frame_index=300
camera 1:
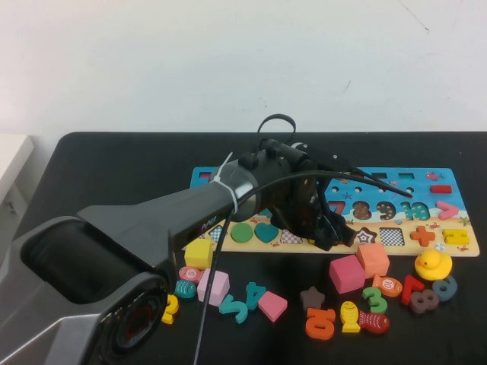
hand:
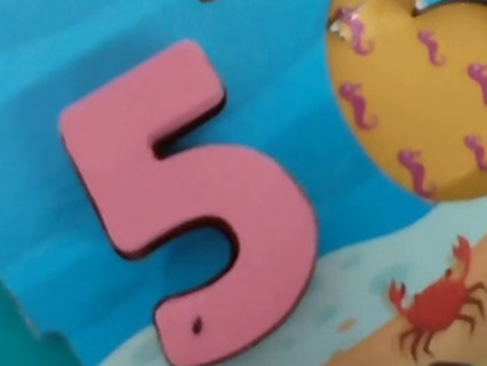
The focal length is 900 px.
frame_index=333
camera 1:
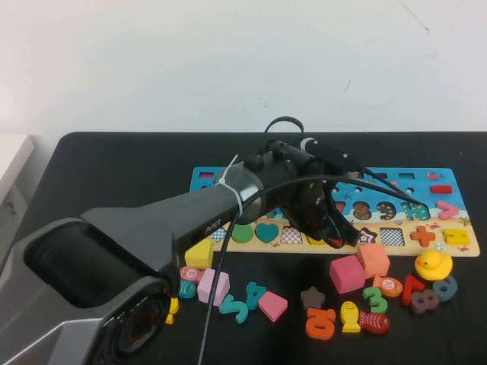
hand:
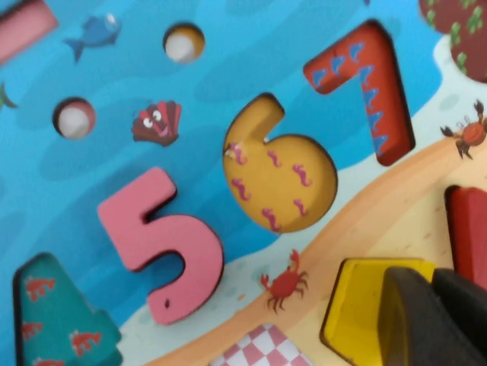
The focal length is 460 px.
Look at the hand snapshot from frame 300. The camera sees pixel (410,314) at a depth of 11.9 centimetres.
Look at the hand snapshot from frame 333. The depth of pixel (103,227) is 13.0 centimetres.
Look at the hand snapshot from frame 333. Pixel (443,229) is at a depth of 13.0 centimetres.
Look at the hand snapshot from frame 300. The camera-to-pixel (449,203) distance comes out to 12.0 centimetres.
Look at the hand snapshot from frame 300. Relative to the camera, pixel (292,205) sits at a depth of 11.5 centimetres.
